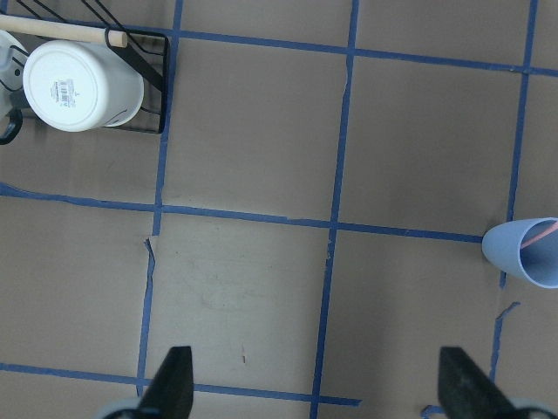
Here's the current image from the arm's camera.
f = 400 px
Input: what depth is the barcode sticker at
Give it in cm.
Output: roughly 39.8 centimeters
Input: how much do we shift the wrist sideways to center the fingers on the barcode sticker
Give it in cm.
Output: left: 22.9 centimeters
